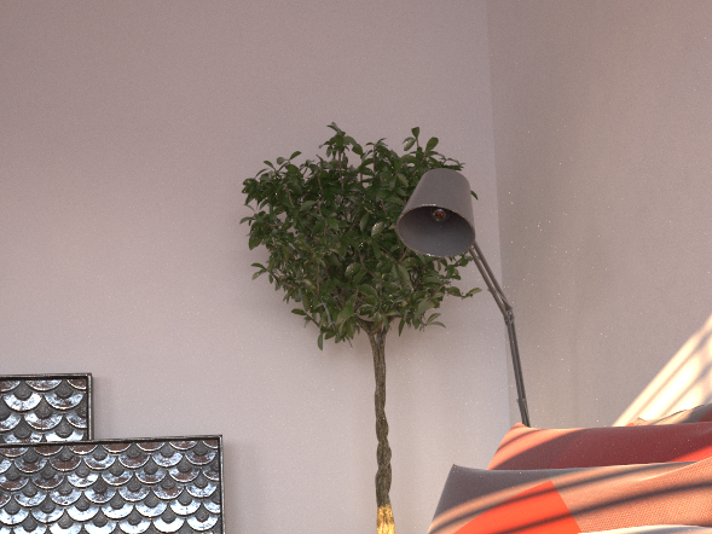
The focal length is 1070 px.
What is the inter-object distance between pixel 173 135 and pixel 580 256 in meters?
1.56

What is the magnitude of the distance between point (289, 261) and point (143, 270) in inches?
21.4

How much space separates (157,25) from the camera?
3.99 metres

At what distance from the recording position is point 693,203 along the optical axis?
2.56 m

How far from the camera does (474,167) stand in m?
4.10

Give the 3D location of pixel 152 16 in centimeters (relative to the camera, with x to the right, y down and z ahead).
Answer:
(-73, -91, 399)

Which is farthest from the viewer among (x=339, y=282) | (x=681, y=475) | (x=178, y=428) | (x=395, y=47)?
(x=395, y=47)

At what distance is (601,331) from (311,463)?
4.02ft

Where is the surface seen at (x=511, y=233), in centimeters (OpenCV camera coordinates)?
(57, -12, 392)

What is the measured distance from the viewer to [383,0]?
13.7 ft

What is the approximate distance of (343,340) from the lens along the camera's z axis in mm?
3680

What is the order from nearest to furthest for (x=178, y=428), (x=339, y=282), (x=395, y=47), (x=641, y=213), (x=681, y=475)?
(x=681, y=475)
(x=641, y=213)
(x=339, y=282)
(x=178, y=428)
(x=395, y=47)

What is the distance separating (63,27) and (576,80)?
1845 mm

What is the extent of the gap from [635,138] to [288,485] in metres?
1.73

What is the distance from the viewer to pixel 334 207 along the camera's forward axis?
3.53 meters

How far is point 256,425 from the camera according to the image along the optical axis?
12.4 feet

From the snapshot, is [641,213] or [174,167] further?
[174,167]

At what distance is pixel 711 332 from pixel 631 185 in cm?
58

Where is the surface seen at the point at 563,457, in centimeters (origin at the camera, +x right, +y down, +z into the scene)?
(38, 35, 194)

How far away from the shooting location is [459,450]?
3891mm

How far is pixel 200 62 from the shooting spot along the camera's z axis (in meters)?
3.99

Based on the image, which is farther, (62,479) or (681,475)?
(62,479)

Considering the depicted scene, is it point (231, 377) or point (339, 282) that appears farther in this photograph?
point (231, 377)
